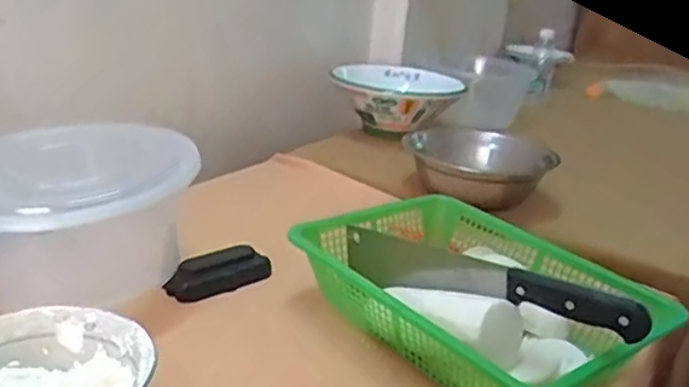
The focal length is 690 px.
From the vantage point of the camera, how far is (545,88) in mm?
1580

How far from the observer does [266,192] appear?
1.011 m

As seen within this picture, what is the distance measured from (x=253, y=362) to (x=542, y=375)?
10.22 inches

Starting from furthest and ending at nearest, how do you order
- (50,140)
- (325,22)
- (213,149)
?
1. (325,22)
2. (213,149)
3. (50,140)

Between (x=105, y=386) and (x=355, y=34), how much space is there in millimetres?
1063

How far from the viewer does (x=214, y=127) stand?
44.66 inches

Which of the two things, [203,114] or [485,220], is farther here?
[203,114]

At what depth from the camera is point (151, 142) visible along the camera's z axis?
0.631 metres

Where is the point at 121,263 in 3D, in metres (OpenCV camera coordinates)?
(-0.213, 0.066, 0.660)

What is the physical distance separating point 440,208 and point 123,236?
0.334 metres

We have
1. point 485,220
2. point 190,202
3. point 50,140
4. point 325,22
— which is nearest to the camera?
point 50,140

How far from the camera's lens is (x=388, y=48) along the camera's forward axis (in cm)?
141.3

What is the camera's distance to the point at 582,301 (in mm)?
508

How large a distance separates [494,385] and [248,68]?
28.99 inches

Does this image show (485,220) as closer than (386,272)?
No

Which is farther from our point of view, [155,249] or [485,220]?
[485,220]

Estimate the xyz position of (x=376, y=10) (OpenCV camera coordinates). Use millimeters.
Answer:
(62, -356, 1344)

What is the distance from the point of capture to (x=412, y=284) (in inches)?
24.68

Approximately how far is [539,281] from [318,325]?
0.677 feet

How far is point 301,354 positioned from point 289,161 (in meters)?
0.419

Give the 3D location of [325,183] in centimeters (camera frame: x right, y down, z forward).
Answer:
(-2.7, -1.5, 97.7)

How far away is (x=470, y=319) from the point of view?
538mm

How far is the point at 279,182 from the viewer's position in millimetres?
999
